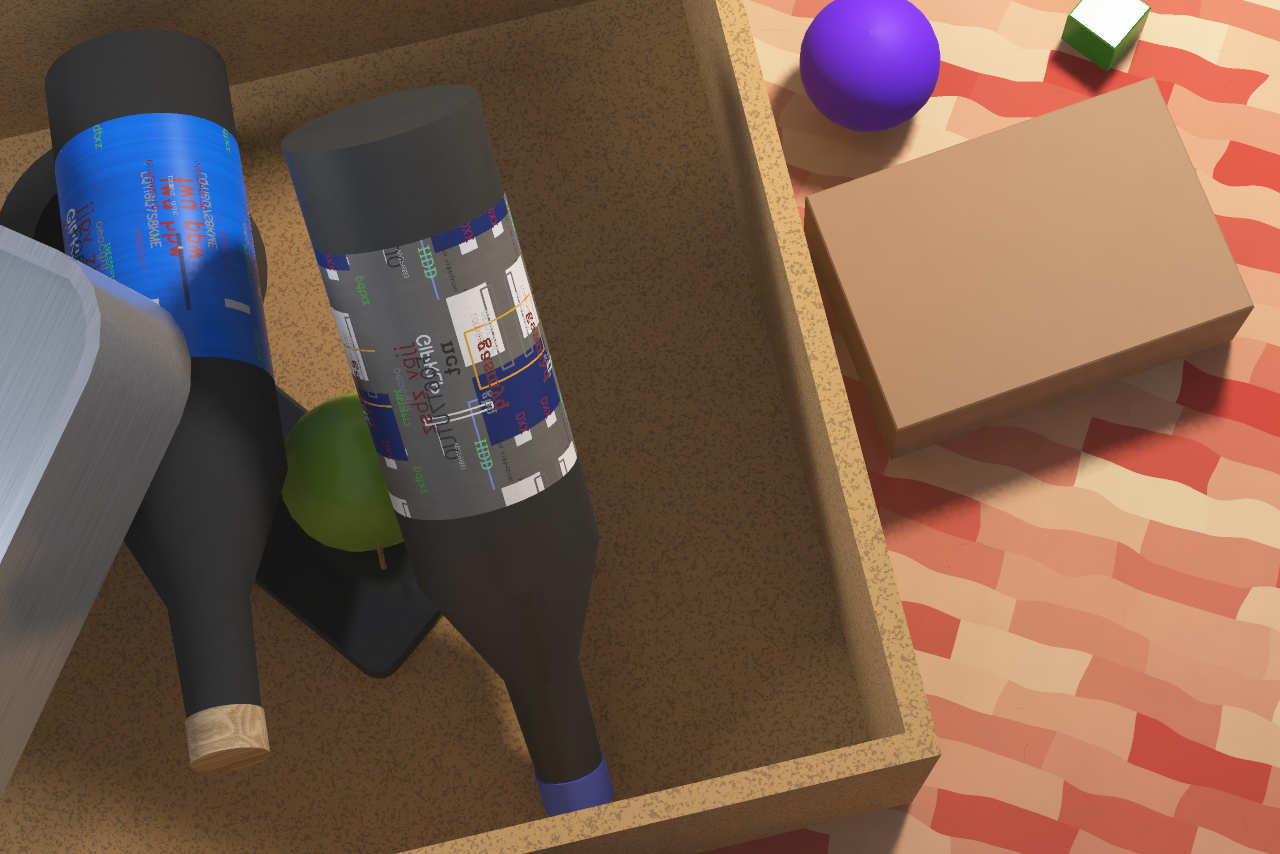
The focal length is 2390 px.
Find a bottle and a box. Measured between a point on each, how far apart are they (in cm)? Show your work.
Bottle: at (200, 267), depth: about 94.5 cm
Box: at (1024, 267), depth: about 101.5 cm
Offset across the image: about 33.7 cm
Depth offset = 101.5 - 94.5 = 7.0 cm
Straight-line distance = sqrt(offset across the image^2 + depth offset^2) = sqrt(33.7^2 + 7.0^2) = 34.4 cm
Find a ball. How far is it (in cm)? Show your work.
Position in the image: (869, 63)
Opposite edges: (799, 66), (939, 66)
Span in the image = 939 - 799 = 140 px
Actual span: about 6.1 cm
Distance from the camera = focal length * actual span / span in the image = 2390 * 6.1 / 140 = 104.1 cm
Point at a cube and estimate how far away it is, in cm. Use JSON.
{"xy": [1105, 28], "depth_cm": 106.6}
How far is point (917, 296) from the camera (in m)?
1.014
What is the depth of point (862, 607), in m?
0.905
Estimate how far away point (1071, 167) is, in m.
1.025
